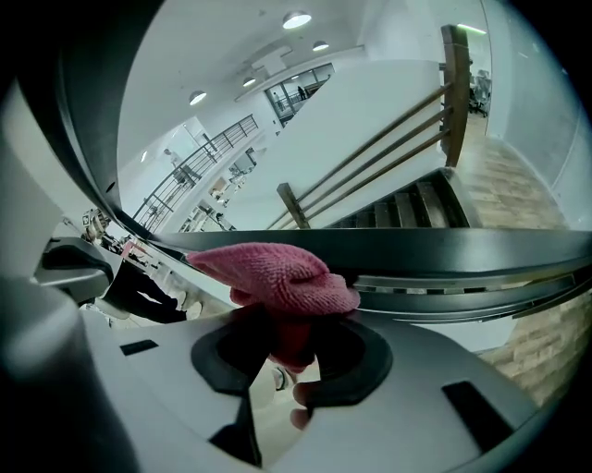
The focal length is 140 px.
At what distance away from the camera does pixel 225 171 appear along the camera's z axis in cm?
534.1

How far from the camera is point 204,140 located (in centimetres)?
502.7

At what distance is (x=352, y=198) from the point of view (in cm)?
180.4

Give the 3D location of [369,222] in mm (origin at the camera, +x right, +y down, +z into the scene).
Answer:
(1006, -165, 1686)

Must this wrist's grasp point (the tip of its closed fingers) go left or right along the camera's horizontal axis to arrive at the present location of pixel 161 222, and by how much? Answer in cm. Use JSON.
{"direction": "left", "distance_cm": 434.4}

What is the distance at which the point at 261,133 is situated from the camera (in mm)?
6853

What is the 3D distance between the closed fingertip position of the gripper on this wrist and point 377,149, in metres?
1.677

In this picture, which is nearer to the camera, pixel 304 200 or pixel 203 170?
pixel 304 200

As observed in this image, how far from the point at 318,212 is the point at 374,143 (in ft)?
4.362

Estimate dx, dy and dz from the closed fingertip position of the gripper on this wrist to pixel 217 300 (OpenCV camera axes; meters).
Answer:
(-0.694, 0.573, 1.074)

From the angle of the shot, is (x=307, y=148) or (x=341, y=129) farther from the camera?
(x=307, y=148)

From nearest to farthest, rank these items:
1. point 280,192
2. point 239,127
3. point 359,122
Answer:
point 359,122 < point 280,192 < point 239,127

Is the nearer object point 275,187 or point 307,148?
point 307,148

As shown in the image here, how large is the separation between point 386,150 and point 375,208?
0.695 m

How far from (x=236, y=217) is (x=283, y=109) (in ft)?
22.307

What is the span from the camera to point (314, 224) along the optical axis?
2.593m

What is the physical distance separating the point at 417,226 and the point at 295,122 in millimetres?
1626

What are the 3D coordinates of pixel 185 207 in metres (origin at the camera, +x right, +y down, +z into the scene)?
(-3.526, -0.916, 3.999)

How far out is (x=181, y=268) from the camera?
5.266 ft

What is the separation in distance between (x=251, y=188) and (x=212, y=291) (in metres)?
1.797

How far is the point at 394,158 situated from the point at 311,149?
915 millimetres

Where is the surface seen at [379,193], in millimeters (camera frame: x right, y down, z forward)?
(1103, -520, 1566)

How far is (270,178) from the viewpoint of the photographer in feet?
6.681

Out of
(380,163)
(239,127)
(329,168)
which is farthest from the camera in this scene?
(239,127)

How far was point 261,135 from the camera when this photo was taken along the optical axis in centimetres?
693.4

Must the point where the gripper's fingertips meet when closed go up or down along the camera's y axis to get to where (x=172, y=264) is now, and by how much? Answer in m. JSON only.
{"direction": "down", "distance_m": 0.413}

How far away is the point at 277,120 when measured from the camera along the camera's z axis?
6334 mm
